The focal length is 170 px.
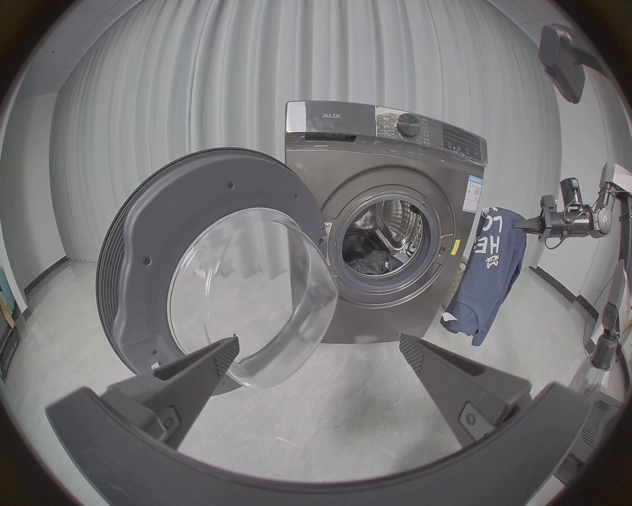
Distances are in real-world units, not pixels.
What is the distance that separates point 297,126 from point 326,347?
0.77 m

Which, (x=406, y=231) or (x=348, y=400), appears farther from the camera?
(x=406, y=231)

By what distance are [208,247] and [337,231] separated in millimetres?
337

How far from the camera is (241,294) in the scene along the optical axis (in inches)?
9.93

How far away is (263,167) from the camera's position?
0.719 ft

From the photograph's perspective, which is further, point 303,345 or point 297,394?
point 297,394

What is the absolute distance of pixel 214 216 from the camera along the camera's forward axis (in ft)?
0.60

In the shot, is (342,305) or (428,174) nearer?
(428,174)

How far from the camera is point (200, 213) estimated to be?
0.17 meters

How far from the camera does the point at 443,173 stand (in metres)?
0.37

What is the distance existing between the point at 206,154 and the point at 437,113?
1190 millimetres

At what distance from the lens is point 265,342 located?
34.3cm

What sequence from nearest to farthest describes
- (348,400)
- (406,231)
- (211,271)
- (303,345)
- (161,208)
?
(161,208), (211,271), (303,345), (348,400), (406,231)

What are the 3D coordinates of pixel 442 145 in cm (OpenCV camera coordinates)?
(32.6, -27.6, 33.0)

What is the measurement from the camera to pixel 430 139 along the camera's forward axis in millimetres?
329

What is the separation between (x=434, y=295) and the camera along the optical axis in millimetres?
548

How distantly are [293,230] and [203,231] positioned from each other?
5.98 inches

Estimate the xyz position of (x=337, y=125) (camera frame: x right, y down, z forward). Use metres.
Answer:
(0.049, -0.289, 0.332)

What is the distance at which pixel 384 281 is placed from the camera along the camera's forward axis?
56.9cm

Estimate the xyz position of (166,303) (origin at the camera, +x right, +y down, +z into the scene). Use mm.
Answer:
(-174, 59, 154)

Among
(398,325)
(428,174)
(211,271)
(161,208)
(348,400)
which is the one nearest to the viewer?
(161,208)

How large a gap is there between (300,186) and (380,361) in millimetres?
704

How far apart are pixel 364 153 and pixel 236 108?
80.8cm
